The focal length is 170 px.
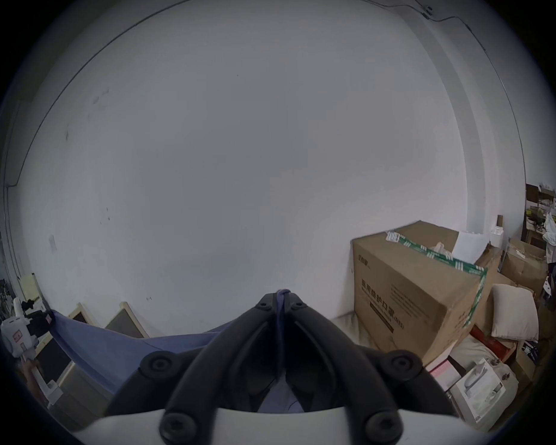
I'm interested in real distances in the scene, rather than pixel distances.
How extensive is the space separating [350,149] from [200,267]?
0.96 meters

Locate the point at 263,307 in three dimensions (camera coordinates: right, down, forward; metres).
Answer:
(-0.008, 0.047, 0.087)

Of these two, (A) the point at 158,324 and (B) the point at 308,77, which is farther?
(A) the point at 158,324

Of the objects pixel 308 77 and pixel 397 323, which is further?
pixel 308 77

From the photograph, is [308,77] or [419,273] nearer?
[419,273]

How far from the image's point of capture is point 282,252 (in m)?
0.82

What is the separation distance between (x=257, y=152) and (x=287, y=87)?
0.37 m

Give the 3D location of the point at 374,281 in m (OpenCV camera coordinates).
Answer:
(0.435, 0.266, 0.660)

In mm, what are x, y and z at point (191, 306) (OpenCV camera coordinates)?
(-509, 488, 834)

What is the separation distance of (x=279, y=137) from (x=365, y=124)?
0.47m

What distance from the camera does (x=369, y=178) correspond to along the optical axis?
2.568 feet

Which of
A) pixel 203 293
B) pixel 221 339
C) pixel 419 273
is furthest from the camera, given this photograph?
pixel 203 293

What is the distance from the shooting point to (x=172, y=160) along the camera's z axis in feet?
2.22

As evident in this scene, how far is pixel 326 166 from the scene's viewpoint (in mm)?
753

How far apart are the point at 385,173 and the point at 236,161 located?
77.1 cm

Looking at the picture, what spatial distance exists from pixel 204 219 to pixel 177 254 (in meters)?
0.25

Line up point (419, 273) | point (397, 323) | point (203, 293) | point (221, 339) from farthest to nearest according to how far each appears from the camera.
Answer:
point (203, 293) → point (397, 323) → point (419, 273) → point (221, 339)

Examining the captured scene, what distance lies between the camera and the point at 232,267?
81.1 cm

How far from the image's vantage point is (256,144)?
70.6 cm

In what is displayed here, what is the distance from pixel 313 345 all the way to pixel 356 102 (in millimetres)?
1009

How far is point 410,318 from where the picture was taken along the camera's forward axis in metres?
0.41

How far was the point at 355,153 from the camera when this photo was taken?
750mm

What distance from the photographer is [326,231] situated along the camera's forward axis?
0.82 m
